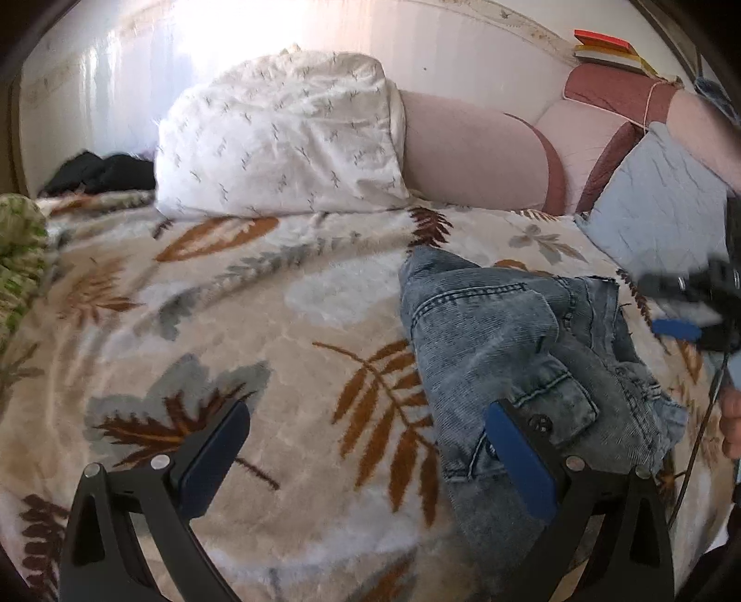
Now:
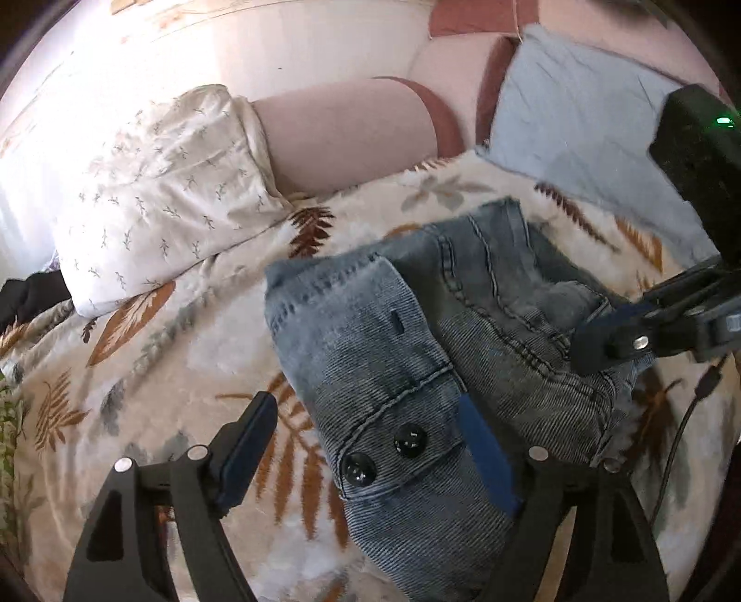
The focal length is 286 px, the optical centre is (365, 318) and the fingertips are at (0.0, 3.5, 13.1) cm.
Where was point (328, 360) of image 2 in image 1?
[484, 354]
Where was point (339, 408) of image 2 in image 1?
[480, 394]
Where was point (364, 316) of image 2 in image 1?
[522, 330]
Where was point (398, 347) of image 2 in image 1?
[533, 362]
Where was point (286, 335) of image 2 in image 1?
[441, 318]
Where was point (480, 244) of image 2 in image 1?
[589, 308]
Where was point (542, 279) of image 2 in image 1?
[613, 352]
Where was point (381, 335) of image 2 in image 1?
[527, 350]
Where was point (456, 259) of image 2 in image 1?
[575, 313]
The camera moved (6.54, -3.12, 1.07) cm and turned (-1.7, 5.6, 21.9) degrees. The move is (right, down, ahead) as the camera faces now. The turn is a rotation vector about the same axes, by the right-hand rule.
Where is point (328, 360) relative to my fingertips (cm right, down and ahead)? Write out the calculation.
Match in image 1: (484, 354)
Lens distortion: small
With the camera's turn undone = (484, 354) rotated by (1.7, -5.6, -21.9) degrees = (456, 304)
Shift in x = 456 − 328 = 128 px
Pixels from centre = 456 − 365 = 91 px
Depth = (focal length × move right − pixels from centre × move ahead) / shift = (286 × 6.54 − 91 × 1.07) / 128 = (1870.44 − 97.37) / 128 = 1773.07 / 128 = 13.9 cm
Right of the camera = (x − centre x) × depth / focal length = (328 − 365) × 13.9 / 286 = -1.8 cm
Down from the camera = (y − centre y) × depth / focal length = (360 − 318) × 13.9 / 286 = 2.0 cm
Offset = (right, down, depth) − fingertips = (-1.8, 2.0, 13.9) − (0.0, 3.5, 13.1) = (-1.8, -1.5, 0.8) cm
Between the fingers? maybe
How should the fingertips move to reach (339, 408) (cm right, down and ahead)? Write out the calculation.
Match in image 1: (480, 394)
Lens distortion: too large to triangulate
Depth ≈ 12.1 cm
Right of the camera ≈ -1.2 cm
Down from the camera ≈ 4.0 cm
Offset = (right, down, depth) − fingertips = (-1.2, 4.0, 12.1) − (0.0, 3.5, 13.1) = (-1.2, 0.5, -1.0) cm
Between the fingers? yes
